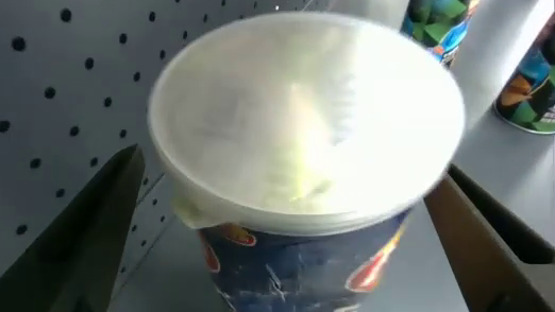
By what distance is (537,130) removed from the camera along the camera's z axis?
362mm

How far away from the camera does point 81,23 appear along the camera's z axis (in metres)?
0.183

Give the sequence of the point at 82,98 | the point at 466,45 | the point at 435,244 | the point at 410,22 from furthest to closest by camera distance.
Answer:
the point at 466,45 > the point at 410,22 > the point at 435,244 > the point at 82,98

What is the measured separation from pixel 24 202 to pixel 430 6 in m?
0.365

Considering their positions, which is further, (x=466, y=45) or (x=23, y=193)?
(x=466, y=45)

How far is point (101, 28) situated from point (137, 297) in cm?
19.7

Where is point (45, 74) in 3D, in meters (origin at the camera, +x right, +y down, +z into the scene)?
(-0.117, -0.041, 0.171)

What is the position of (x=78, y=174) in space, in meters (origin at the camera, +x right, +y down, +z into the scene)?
(-0.122, 0.011, 0.206)

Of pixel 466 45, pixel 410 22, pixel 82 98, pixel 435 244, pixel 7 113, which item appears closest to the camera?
pixel 7 113

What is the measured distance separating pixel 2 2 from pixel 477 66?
1.583 feet

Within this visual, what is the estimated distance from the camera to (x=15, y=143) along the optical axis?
0.166 meters

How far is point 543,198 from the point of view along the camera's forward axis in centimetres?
31.3

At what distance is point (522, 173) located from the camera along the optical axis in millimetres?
334

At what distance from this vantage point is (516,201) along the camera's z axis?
313 millimetres

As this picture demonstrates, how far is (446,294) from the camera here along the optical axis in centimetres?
25.9

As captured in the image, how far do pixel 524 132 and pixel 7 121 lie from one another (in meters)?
0.431

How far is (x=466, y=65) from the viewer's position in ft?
1.511

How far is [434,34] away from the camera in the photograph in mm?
362

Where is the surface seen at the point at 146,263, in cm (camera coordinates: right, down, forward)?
(-11.0, 9.1, 28.2)

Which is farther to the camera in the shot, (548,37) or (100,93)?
(548,37)

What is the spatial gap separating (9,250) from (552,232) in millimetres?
380

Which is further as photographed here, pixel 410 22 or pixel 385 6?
pixel 385 6

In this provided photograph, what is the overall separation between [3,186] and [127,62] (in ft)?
0.332
